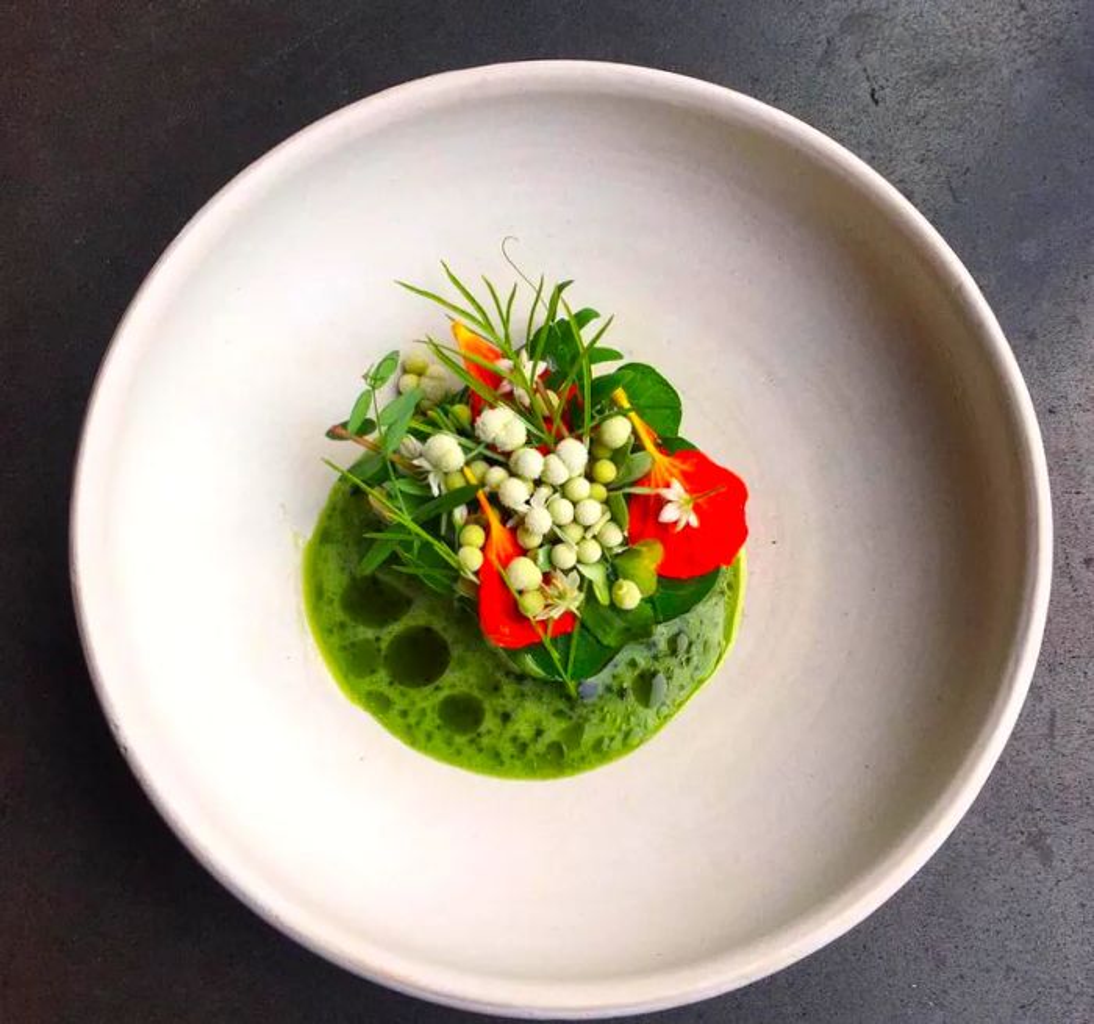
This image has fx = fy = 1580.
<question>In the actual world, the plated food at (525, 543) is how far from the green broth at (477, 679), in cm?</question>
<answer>About 3.7cm.</answer>
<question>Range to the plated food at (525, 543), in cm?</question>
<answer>Around 29.9cm.</answer>
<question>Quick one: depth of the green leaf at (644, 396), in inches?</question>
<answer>About 12.4in from the camera.</answer>
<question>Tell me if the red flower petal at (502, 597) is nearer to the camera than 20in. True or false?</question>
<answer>True</answer>
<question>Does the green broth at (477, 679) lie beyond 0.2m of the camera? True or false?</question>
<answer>True</answer>
